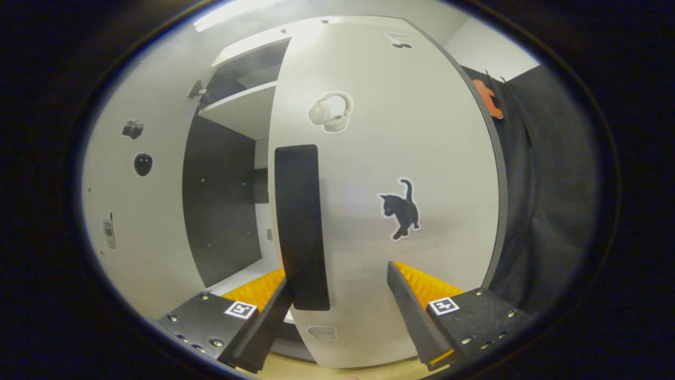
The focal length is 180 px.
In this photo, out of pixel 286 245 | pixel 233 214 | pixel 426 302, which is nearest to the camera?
pixel 426 302

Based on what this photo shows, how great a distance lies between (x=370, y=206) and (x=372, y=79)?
0.511 ft

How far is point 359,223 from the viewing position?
143mm

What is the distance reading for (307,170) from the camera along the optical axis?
0.380 ft

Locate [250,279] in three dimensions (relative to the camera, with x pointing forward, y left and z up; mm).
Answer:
(336, 221, -253)

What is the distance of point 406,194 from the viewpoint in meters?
0.143

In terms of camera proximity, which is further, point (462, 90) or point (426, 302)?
point (462, 90)

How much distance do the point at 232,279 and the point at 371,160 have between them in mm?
436

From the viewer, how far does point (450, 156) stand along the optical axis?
0.143 m

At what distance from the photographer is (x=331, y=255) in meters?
0.142

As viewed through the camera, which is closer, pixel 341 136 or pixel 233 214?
pixel 341 136

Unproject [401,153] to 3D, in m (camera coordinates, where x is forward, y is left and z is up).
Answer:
(0.145, -0.058, 0.037)

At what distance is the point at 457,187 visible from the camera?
14.1cm

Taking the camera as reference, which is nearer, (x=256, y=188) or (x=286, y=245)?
(x=286, y=245)

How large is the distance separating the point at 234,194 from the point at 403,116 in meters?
0.432

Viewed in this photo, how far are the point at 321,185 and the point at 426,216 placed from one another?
0.102 m

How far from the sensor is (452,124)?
0.473 feet

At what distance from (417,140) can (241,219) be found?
0.460 metres

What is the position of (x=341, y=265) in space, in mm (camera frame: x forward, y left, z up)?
(141, -3, -77)

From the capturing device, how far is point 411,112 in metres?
0.147

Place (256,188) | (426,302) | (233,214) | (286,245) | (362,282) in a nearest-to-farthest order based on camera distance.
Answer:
(426,302), (286,245), (362,282), (233,214), (256,188)

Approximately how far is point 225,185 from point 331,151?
1.159ft

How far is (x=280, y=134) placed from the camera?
15.0 centimetres
